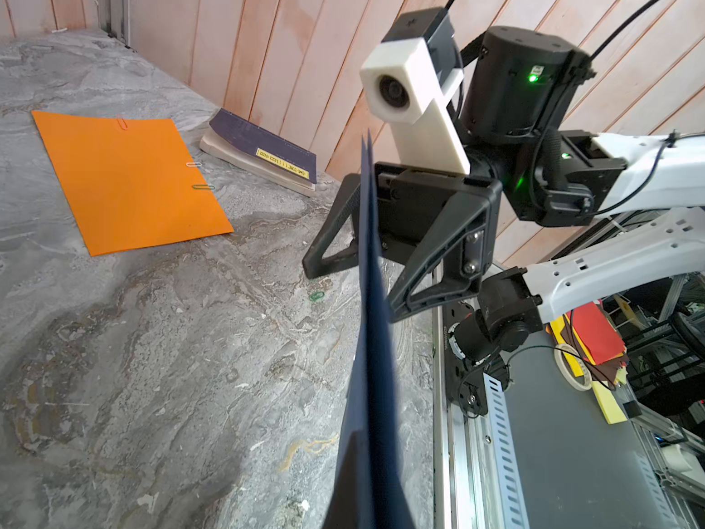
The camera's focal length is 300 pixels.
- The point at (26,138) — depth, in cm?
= 35.9
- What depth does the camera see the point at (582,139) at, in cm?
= 27.7
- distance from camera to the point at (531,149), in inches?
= 9.5
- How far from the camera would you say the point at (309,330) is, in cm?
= 37.9
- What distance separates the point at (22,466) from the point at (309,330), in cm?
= 24.2
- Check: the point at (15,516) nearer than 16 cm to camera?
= no
